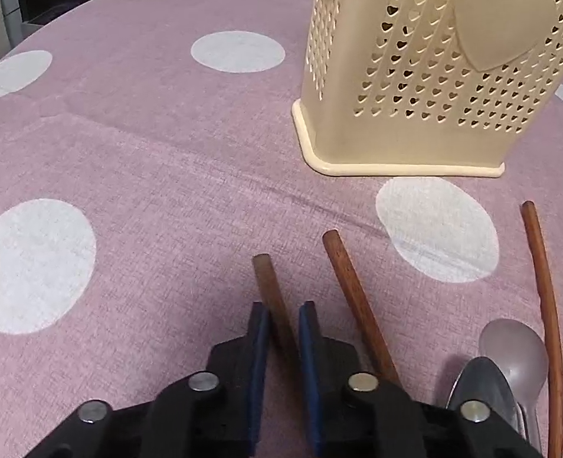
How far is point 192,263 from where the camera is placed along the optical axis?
141 mm

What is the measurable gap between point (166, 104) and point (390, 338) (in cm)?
17.3

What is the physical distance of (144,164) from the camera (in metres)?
0.168

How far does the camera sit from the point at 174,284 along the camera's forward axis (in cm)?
13.5

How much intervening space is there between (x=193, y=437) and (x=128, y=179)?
0.132 meters

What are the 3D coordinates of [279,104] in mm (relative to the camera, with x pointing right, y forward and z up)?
(-1, 207, 74)

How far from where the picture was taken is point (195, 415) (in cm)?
6.7

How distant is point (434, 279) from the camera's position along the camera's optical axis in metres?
0.149

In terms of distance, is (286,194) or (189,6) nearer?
(286,194)

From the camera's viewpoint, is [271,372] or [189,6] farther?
[189,6]

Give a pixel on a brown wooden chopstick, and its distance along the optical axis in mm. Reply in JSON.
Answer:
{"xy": [268, 282], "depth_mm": 139}

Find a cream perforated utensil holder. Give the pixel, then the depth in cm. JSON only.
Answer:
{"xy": [449, 42], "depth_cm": 11.8}

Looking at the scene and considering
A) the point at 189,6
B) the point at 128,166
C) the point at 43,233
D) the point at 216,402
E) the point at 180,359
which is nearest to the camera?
the point at 216,402

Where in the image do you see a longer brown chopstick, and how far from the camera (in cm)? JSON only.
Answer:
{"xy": [546, 291], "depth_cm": 14.6}

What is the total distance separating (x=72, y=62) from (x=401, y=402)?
0.291 metres

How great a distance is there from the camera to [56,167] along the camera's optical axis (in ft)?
0.529

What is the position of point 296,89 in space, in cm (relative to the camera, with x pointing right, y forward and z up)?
(1.0, 21.9, 8.9)

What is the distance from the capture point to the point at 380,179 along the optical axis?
0.180 metres

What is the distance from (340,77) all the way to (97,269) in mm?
126

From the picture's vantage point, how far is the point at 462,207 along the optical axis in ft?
0.579
